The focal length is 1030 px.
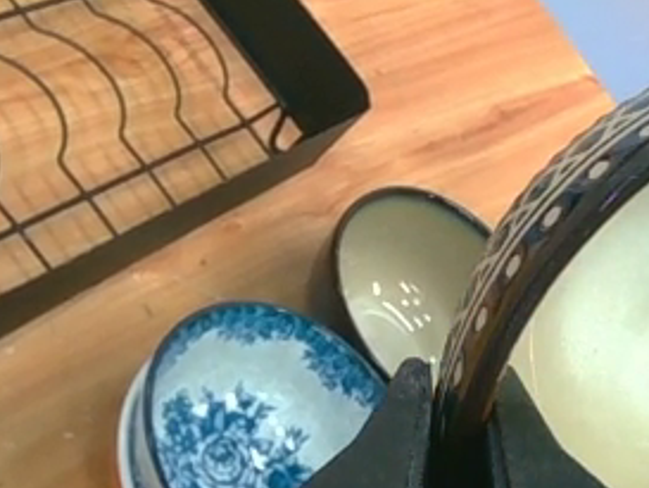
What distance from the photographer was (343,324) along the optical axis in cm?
43.4

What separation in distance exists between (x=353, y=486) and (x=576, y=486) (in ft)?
0.069

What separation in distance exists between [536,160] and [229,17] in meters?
0.250

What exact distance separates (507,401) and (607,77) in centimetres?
77.6

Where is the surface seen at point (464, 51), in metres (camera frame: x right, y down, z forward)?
(0.099, -0.134, 0.713)

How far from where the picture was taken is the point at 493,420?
11.5 centimetres

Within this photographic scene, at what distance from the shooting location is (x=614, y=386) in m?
0.157

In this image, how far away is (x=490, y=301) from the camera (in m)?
0.114

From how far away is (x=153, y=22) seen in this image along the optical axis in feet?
1.753

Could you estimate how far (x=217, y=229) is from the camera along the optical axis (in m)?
0.505

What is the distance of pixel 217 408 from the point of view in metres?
0.414

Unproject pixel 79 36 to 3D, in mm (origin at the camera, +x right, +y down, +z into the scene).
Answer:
(-115, -99, 510)

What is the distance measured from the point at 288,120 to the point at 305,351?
0.550 feet

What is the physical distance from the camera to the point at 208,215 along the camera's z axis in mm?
466

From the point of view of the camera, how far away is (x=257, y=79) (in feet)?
1.798

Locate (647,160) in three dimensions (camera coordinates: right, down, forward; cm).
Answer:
(3.5, -0.9, 10.7)

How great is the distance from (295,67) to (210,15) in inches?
2.27
